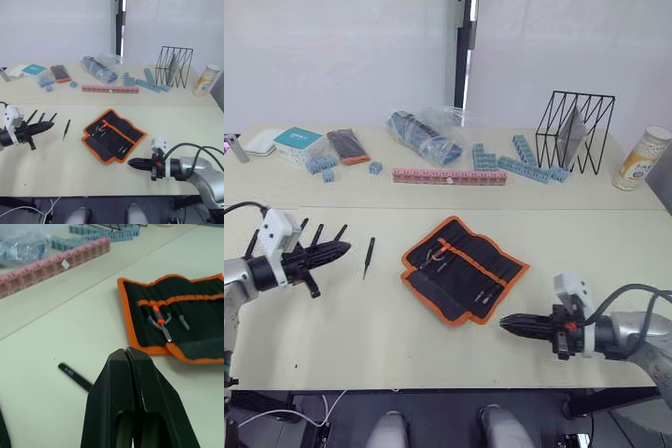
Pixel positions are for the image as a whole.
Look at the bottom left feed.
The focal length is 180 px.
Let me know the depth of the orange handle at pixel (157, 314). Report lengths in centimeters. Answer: 26.0 centimetres
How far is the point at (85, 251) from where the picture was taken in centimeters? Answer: 41.9 centimetres
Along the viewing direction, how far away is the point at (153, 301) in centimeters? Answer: 28.5 centimetres
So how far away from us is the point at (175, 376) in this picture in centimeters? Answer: 19.4 centimetres
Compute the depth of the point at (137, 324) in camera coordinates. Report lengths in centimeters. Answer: 24.8 centimetres
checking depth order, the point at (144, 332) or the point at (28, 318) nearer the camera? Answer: The point at (144, 332)
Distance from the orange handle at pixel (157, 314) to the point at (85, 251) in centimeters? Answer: 26.1 centimetres
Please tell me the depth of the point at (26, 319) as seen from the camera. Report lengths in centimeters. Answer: 28.6 centimetres
